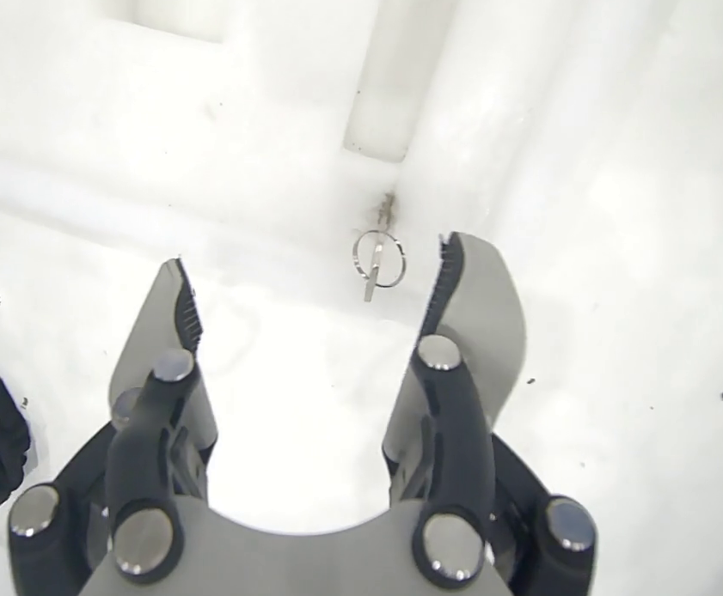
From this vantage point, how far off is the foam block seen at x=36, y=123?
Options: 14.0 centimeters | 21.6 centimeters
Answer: 14.0 centimeters
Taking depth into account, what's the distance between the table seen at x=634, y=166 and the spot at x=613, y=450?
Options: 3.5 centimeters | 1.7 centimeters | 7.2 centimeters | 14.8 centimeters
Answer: 14.8 centimeters
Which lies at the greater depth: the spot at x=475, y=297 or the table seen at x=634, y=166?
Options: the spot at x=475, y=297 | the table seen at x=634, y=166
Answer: the table seen at x=634, y=166
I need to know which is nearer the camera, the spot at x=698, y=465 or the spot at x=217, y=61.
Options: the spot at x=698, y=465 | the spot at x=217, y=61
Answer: the spot at x=217, y=61
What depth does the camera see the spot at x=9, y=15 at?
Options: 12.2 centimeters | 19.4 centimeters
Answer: 12.2 centimeters
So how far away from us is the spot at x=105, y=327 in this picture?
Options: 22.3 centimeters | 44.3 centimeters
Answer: 22.3 centimeters
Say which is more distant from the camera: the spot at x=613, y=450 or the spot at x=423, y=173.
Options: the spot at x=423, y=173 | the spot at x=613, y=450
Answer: the spot at x=613, y=450
